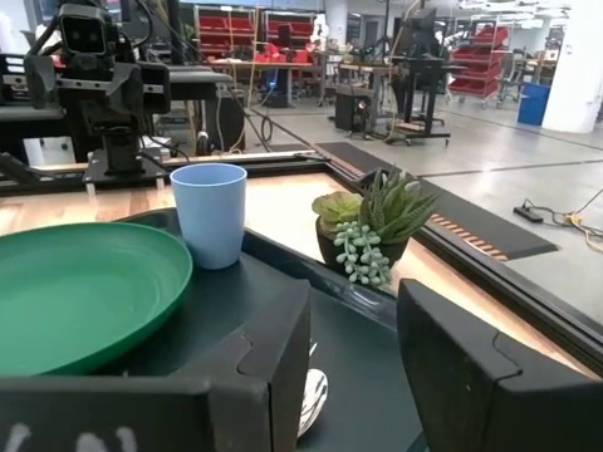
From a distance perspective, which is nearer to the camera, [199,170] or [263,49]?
[199,170]

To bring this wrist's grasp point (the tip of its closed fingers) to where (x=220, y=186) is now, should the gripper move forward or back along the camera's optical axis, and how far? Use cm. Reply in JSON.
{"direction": "forward", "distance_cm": 29.6}

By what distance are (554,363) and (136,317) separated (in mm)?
362

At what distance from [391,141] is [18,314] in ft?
12.182

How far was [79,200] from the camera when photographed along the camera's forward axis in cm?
62.9

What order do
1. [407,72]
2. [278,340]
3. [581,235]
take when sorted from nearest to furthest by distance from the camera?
[278,340] < [581,235] < [407,72]

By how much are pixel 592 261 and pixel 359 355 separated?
221.7 cm

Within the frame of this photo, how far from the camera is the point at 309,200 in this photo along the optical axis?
65.6cm

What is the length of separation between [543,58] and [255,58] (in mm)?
3434

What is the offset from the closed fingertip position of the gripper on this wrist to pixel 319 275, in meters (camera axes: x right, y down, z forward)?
(0.006, 0.033, 0.315)

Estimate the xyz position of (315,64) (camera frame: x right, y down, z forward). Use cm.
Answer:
(14.3, -157.9, 398.0)

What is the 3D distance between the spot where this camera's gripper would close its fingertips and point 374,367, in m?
0.237

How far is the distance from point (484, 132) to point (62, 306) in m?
4.553

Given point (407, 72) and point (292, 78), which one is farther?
point (292, 78)

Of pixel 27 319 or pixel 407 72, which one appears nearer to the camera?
pixel 27 319

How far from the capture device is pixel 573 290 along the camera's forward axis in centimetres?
178.0

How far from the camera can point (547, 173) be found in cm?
321.1

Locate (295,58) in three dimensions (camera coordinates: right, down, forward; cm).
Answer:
(-5.3, -161.1, 391.3)

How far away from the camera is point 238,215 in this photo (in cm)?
43.2

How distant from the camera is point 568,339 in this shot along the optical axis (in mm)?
354

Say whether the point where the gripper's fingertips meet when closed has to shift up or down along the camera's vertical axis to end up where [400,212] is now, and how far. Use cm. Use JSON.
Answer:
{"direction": "up", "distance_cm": 3.2}

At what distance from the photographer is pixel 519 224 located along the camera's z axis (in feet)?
7.838

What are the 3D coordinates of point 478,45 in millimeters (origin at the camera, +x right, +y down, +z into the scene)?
(1991, -2033, 4518)

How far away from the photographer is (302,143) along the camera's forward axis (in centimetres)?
322.6

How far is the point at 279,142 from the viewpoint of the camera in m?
3.209

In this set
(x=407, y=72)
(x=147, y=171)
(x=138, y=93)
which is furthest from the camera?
(x=407, y=72)

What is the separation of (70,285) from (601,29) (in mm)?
5332
